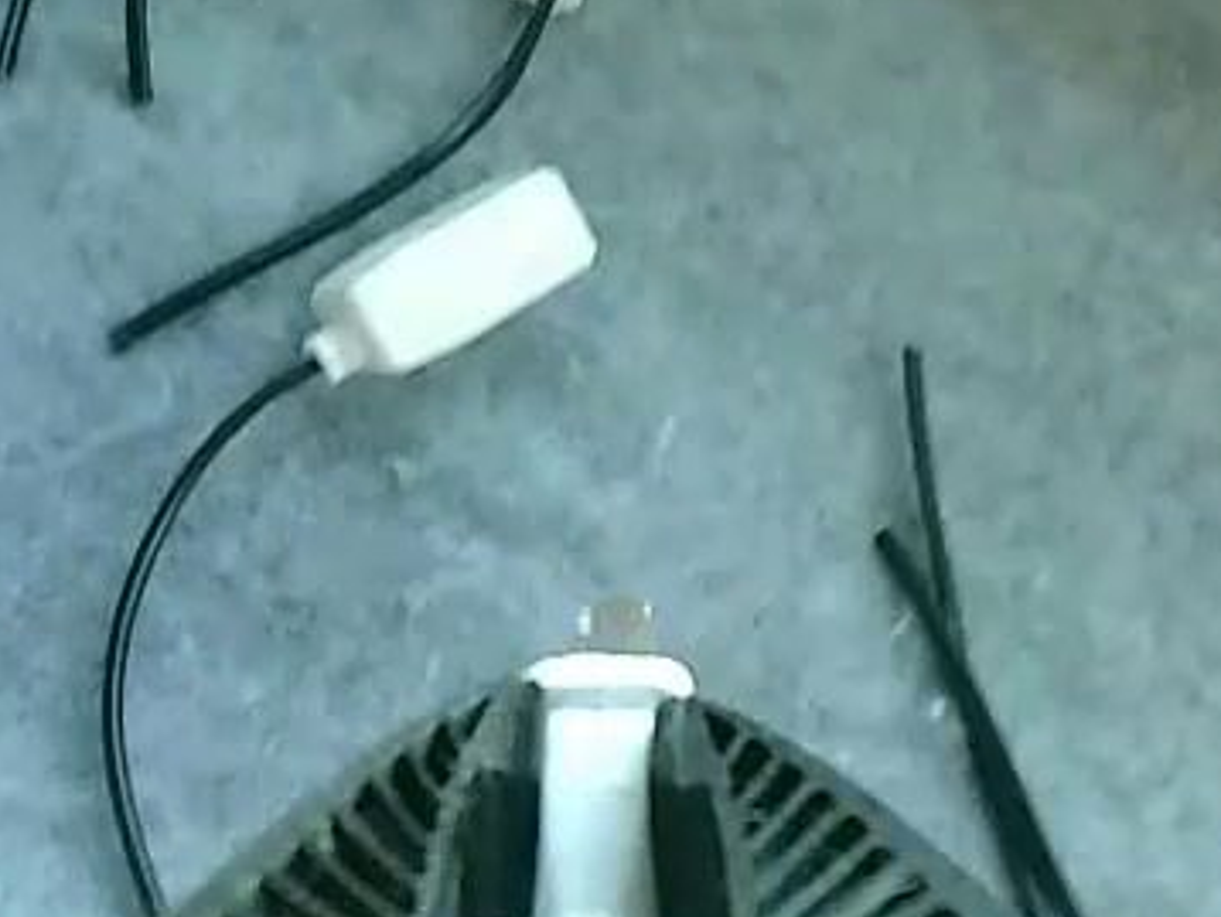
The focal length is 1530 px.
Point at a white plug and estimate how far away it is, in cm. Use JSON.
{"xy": [441, 281], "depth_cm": 27.8}
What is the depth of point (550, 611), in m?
0.283
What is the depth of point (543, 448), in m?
0.299
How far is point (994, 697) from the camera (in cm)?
30.2
